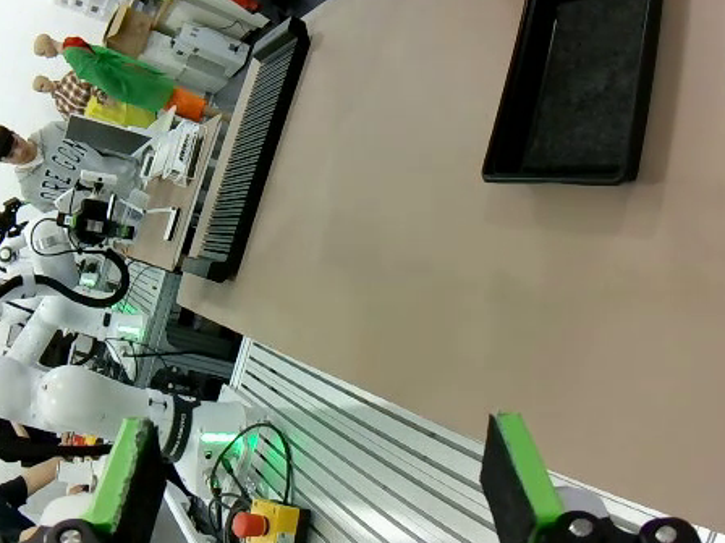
Question: I'd like the distance from the camera to point (563, 542). [cm]
Answer: 9.5 centimeters.

Question: How far away does point (547, 86) sit from the point where this was shot? [cm]
Answer: 44.1 centimeters.

Question: Out of point (282, 173) and point (220, 367), which is closer in?
Answer: Point (282, 173).

Question: What's the as-the-crow-flies distance from point (326, 524) to point (563, 542)? [cm]
Answer: 76.5 centimeters.

